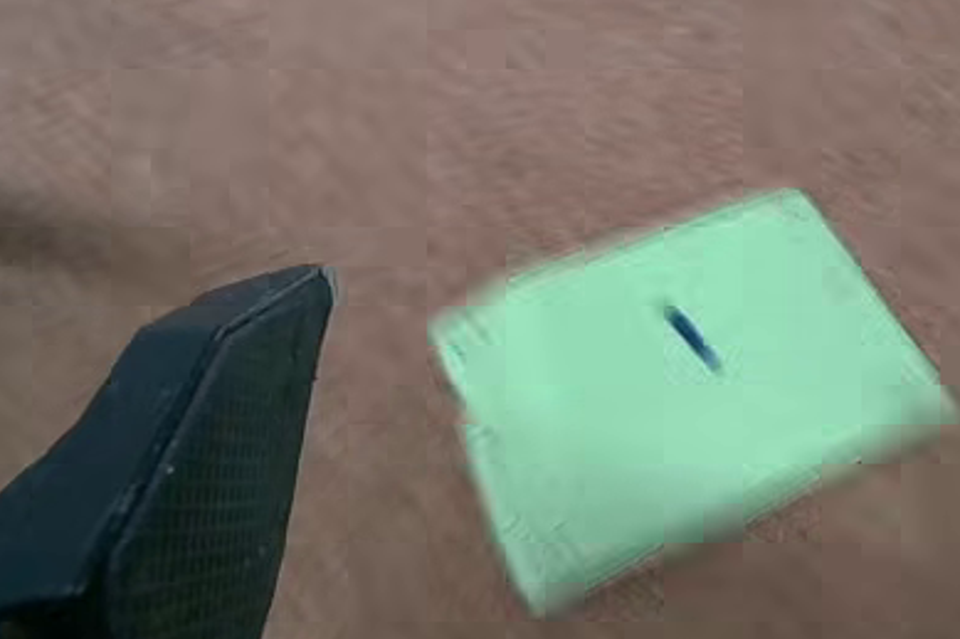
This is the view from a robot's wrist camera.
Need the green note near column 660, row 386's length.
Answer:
around 7.4 centimeters
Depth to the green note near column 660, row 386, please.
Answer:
About 16.0 centimeters.
